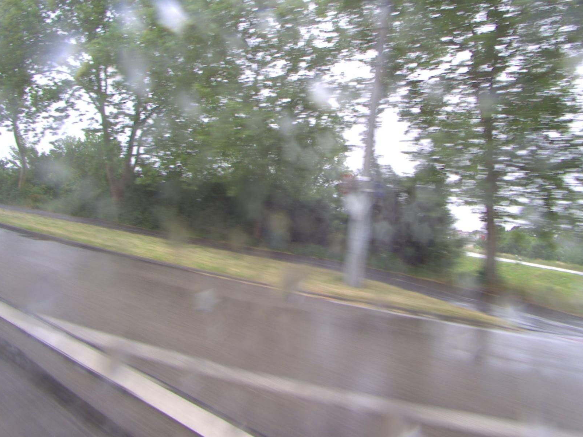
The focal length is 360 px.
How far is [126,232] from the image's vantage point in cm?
1880

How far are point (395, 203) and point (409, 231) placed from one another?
5.50 ft

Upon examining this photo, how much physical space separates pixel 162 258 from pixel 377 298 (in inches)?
255

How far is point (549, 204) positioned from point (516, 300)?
4.10m

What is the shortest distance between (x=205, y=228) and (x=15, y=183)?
66.9ft

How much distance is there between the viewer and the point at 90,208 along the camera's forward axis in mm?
25361

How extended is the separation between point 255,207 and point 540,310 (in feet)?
44.0

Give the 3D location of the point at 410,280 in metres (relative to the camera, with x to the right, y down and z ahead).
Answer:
(4.59, 2.29, 13.49)

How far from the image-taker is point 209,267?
408 inches

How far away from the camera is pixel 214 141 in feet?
45.5

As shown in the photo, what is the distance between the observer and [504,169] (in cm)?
1353

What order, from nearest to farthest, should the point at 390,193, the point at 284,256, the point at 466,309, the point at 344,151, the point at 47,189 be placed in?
the point at 466,309, the point at 344,151, the point at 284,256, the point at 390,193, the point at 47,189

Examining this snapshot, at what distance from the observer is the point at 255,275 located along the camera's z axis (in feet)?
33.1

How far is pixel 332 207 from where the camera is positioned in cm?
2034

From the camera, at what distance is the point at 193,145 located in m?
19.7

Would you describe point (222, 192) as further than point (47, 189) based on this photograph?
No

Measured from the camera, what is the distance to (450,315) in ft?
27.7

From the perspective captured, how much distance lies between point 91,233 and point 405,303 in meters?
12.9

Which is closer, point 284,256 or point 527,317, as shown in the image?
point 527,317

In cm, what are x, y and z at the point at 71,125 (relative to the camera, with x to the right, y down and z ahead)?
(-1209, -492, 2074)

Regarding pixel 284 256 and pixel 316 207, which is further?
pixel 316 207

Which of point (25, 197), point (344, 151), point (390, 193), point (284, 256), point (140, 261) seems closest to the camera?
point (140, 261)

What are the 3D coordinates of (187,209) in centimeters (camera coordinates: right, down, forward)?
(-608, -51, 2167)
